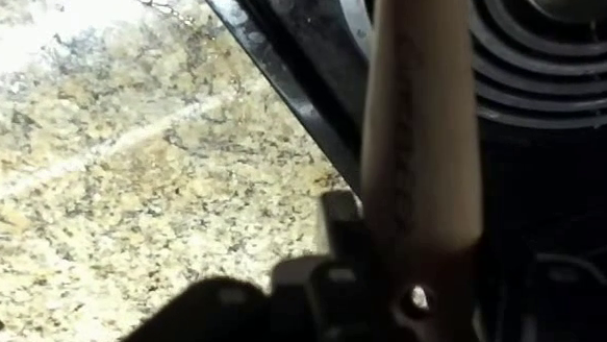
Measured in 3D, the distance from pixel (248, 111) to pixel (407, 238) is 0.36 m.
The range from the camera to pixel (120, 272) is 0.63 m.
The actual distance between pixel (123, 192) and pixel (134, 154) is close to 0.04 m.
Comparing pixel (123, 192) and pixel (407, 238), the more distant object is pixel (123, 192).
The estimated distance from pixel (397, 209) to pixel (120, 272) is 0.51 m.
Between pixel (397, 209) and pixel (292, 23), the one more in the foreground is pixel (397, 209).
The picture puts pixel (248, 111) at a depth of 0.50 m.
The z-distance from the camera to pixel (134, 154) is 0.53 m.
